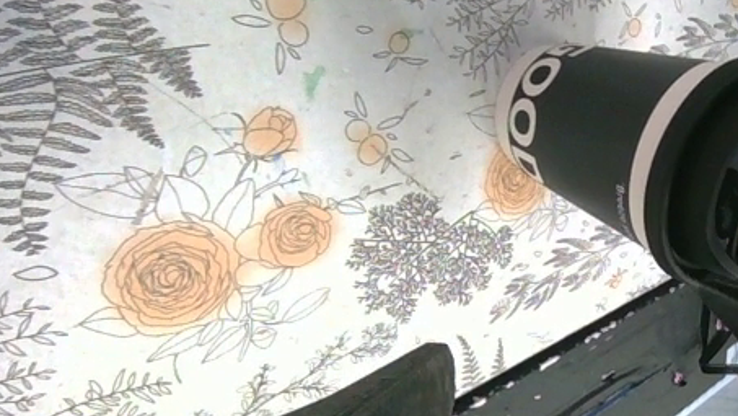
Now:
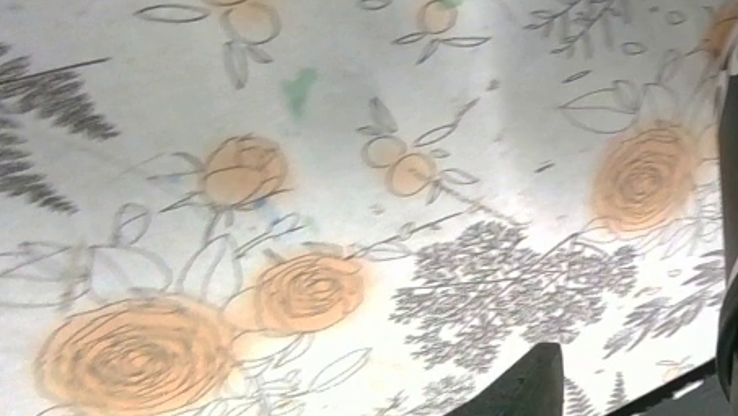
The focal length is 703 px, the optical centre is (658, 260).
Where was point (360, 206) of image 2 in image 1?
[338, 168]
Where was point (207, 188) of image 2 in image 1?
[246, 141]
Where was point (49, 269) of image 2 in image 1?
[135, 189]
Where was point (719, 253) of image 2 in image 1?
[567, 241]
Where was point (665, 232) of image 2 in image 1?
[531, 218]
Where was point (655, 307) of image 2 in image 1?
[525, 282]
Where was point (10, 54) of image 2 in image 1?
[155, 35]
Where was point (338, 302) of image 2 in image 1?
[313, 244]
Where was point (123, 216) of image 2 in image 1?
[190, 154]
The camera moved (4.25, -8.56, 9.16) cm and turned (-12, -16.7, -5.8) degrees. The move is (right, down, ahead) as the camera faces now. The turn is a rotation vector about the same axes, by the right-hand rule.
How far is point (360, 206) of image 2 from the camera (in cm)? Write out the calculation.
Match in image 1: (338, 168)
Lens distortion: small
Corrected for the turn = (338, 168) rotated by (12, 16.7, 5.8) degrees = (570, 4)
Parallax in x = 570 − 360 = 210 px
Pixels from centre = 570 − 658 = -88 px
Depth = (focal length × move right − pixels from centre × move ahead) ÷ parallax = (703 × 4.25 − (-88) × 9.16) ÷ 210 = (2987.75 − (-806.08)) ÷ 210 = 3793.83 ÷ 210 = 18.1 cm
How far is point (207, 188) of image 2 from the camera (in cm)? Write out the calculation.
Match in image 1: (246, 141)
Lens distortion: small
Corrected for the turn = (246, 141) rotated by (12, 16.7, 5.8) degrees = (491, -25)
Parallax in x = 491 − 207 = 284 px
Pixels from centre = 491 − 658 = -167 px
Depth = (focal length × move right − pixels from centre × move ahead) ÷ parallax = (703 × 4.25 − (-167) × 9.16) ÷ 284 = (2987.75 − (-1529.72)) ÷ 284 = 4517.47 ÷ 284 = 15.9 cm
